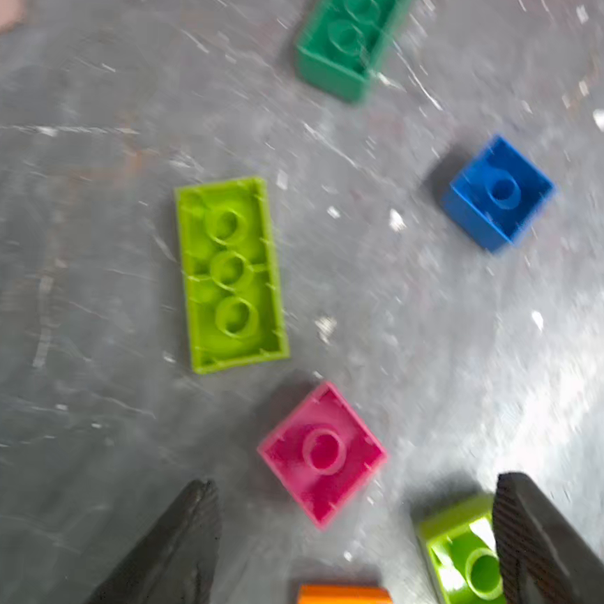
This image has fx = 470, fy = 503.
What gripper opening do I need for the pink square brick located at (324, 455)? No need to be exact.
approx. 3 centimeters
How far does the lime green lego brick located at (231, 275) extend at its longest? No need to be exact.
approx. 6 centimeters
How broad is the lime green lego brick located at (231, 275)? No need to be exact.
approx. 3 centimeters
